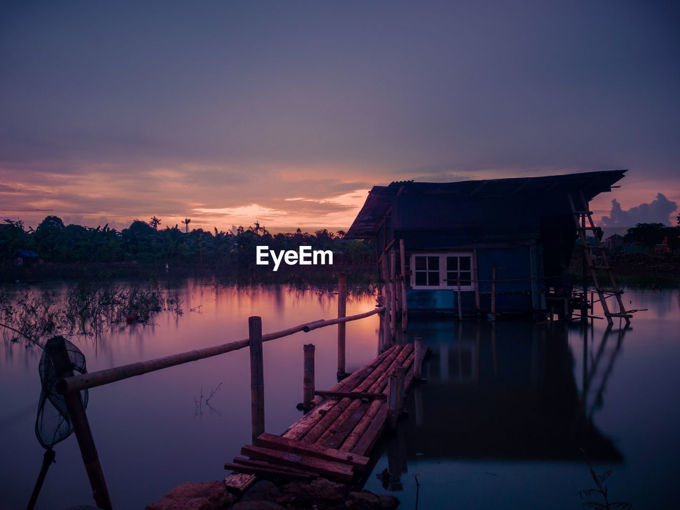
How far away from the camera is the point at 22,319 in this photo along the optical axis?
13.8 metres

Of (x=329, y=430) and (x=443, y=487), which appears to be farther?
(x=329, y=430)

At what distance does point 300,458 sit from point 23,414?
643cm

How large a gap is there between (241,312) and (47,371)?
1603 centimetres

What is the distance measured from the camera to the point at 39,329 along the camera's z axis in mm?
13391

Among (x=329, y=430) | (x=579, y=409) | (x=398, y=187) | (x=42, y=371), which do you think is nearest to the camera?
(x=42, y=371)

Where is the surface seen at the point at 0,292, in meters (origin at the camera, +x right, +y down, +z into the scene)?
(-15.46, 1.70, 20.86)

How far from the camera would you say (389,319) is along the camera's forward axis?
11.9 metres

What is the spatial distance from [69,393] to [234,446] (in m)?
3.57

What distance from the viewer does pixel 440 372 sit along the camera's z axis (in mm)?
9305

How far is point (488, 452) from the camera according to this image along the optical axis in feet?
18.0

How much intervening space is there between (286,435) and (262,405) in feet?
1.48

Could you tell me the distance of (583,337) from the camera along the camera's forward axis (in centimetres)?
1301

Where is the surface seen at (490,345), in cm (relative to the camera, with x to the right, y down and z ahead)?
(391, 235, 1191)

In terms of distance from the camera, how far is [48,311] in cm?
1666

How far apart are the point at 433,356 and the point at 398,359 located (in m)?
1.53

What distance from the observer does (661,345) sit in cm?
1195

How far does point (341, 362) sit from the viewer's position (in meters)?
9.51

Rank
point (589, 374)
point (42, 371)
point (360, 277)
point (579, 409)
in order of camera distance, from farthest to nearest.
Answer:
point (360, 277) → point (589, 374) → point (579, 409) → point (42, 371)

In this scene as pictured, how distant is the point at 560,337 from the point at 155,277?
2922cm

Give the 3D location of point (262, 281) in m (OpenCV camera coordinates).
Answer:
(-5.56, 1.89, 32.97)

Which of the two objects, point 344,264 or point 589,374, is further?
point 344,264

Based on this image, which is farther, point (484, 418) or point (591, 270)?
point (591, 270)
